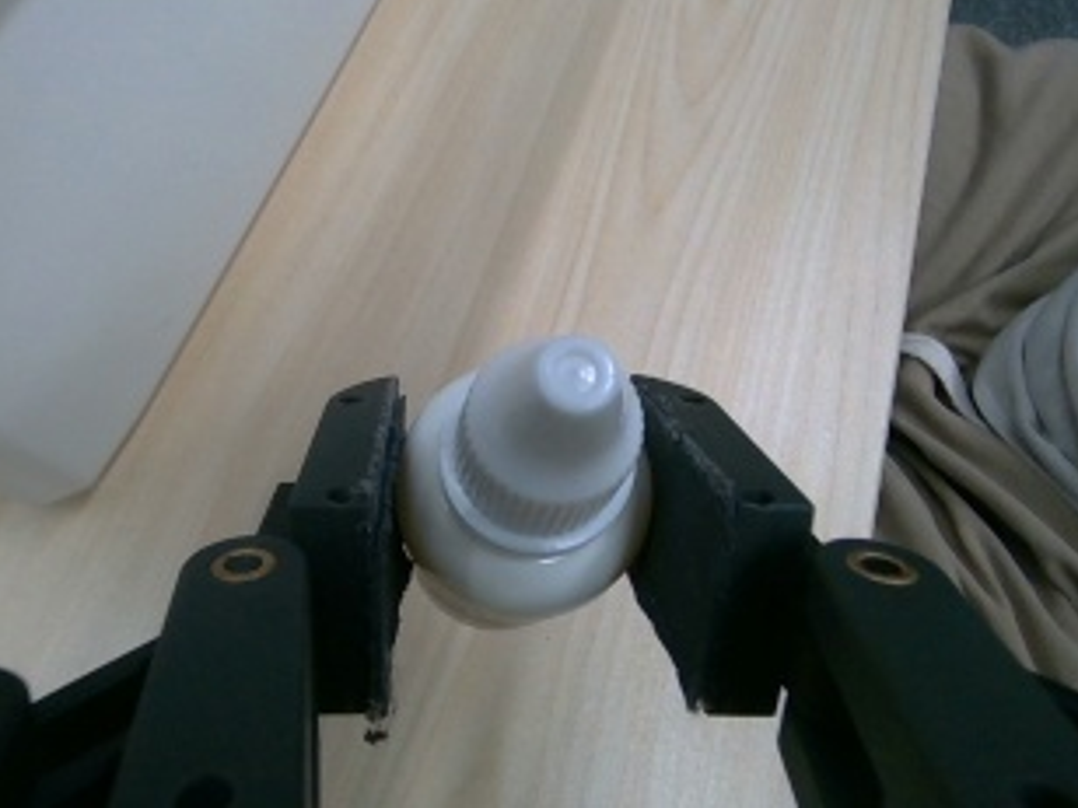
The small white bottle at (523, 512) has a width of 0.029 m.
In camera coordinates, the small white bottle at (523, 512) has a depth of 0.081 m.
